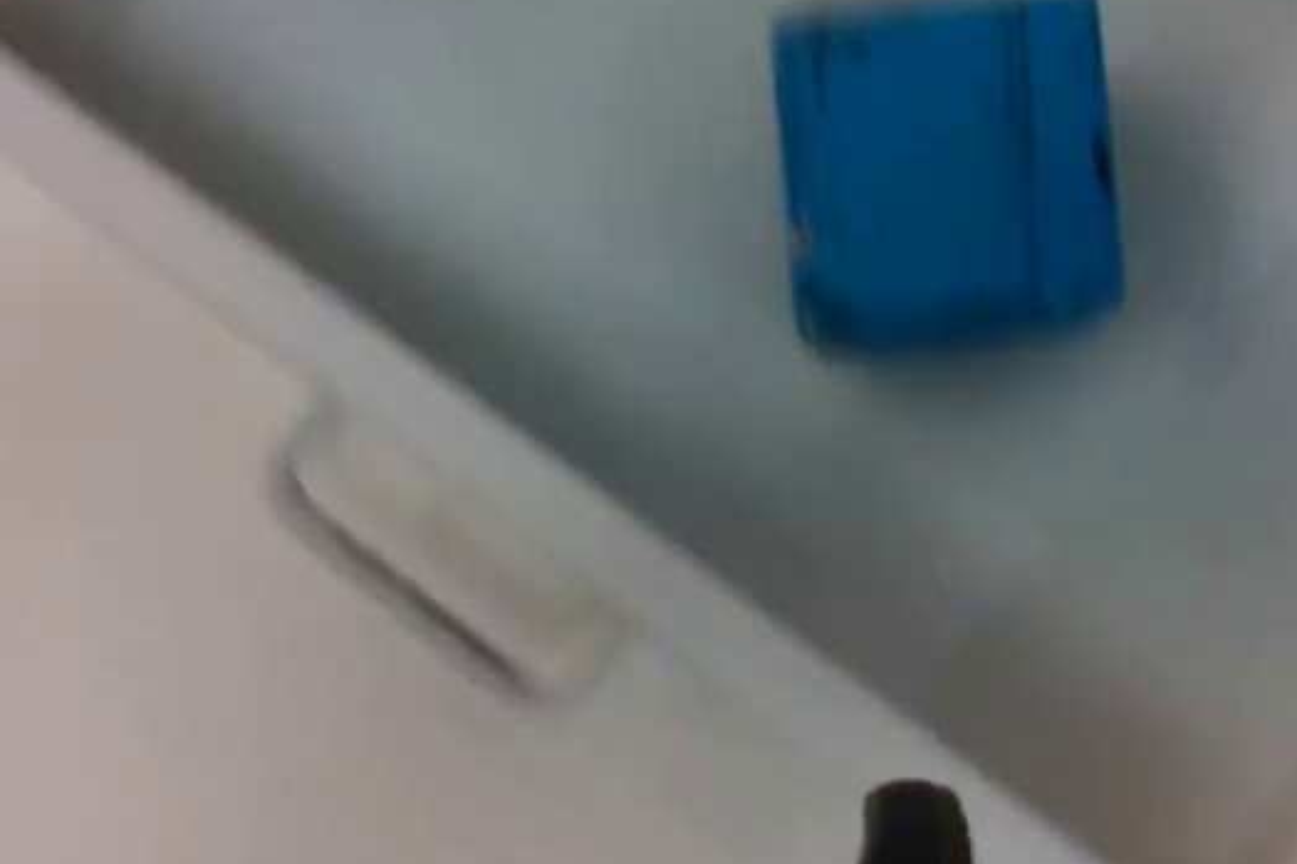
To grasp the blue block, the gripper must open about 1.9 inches.
